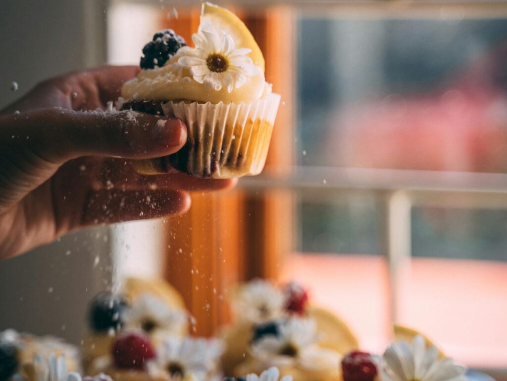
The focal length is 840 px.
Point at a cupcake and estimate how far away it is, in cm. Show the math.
Location: (134, 315)
Endpoints: (83, 340), (182, 298)
Span in the image = √((182 - 83)² + (340 - 298)²) = 108 px
Physical span ≈ 5.6 cm
Distance from the camera = focal length · physical span / span in the image = 840 · 5.6 / 108 = 43.6 cm
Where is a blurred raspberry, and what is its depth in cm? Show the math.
Location: (132, 351)
Endpoints: (112, 355), (152, 348)
Span in the image = √((152 - 112)² + (355 - 348)²) = 41 px
Physical span ≈ 1.9 cm
Distance from the camera = focal length · physical span / span in the image = 840 · 1.9 / 41 = 38.9 cm
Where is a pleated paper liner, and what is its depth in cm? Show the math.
Location: (219, 139)
Endpoints: (133, 164), (273, 122)
Span in the image = √((273 - 133)² + (164 - 122)²) = 146 px
Physical span ≈ 6.1 cm
Distance from the camera = focal length · physical span / span in the image = 840 · 6.1 / 146 = 35.1 cm
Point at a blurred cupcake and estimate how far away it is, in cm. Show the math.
Location: (208, 97)
Endpoints: (202, 6), (229, 176)
Span in the image = √((229 - 202)² + (176 - 6)²) = 172 px
Physical span ≈ 7.1 cm
Distance from the camera = focal length · physical span / span in the image = 840 · 7.1 / 172 = 34.7 cm
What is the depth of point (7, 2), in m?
0.456
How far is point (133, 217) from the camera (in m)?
0.372
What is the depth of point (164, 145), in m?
0.336
